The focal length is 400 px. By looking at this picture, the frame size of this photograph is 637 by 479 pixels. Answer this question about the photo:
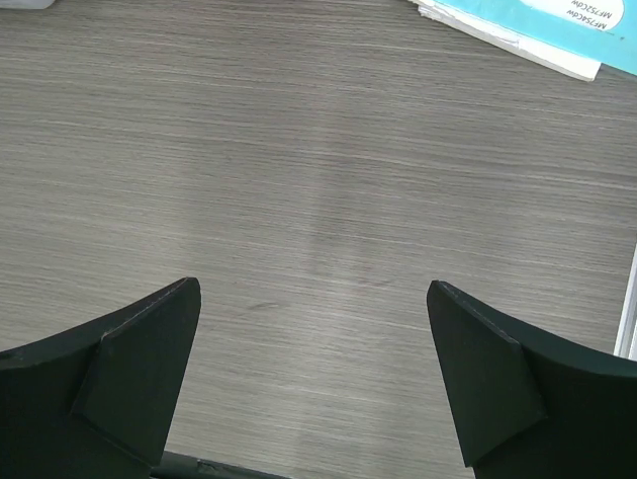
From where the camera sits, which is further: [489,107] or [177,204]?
[177,204]

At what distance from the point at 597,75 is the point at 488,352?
0.310m

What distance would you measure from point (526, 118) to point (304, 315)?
0.784ft

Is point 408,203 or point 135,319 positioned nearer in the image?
point 135,319

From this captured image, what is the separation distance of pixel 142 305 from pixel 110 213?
28.0cm

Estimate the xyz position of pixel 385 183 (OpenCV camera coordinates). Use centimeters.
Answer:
(5.5, -4.5, 32.4)

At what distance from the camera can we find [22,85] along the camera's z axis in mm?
354

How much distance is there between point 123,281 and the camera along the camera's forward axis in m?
0.355

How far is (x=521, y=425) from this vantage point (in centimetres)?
8.1

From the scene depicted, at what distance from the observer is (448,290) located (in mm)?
130

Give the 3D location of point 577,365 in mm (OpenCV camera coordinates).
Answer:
(46, 22, 69)

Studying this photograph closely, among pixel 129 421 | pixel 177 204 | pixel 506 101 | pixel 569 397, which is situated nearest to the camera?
pixel 569 397

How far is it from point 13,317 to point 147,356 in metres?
0.362

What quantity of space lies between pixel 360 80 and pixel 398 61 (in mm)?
34

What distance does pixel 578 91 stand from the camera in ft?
0.998

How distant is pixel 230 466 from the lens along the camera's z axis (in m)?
0.357

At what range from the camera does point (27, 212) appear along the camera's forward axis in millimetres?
362

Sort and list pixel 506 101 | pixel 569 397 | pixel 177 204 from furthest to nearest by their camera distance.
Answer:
pixel 177 204 → pixel 506 101 → pixel 569 397

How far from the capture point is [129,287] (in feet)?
1.165

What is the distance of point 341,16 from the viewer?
0.320 meters

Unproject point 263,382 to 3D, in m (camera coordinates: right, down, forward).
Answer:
(-0.048, 0.125, 0.347)

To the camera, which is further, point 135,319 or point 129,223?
point 129,223

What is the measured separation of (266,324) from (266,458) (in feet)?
0.400
